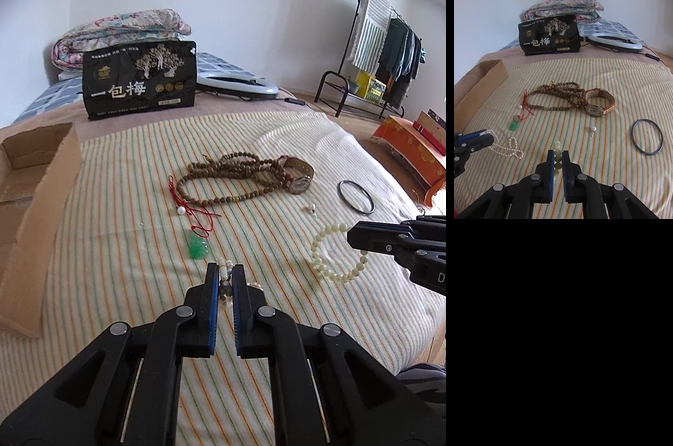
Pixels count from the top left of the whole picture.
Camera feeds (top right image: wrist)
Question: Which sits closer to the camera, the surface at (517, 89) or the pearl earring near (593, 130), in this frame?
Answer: The pearl earring near (593, 130)

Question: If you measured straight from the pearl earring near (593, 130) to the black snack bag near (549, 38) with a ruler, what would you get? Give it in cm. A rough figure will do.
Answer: 38 centimeters

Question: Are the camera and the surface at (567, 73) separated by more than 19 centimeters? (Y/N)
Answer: Y

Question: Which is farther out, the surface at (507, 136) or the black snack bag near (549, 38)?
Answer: The black snack bag near (549, 38)

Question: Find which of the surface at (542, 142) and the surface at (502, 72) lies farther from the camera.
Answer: The surface at (502, 72)

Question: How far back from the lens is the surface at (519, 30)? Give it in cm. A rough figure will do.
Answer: 39 centimeters

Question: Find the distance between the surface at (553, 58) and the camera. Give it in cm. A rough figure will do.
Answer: 40 centimeters

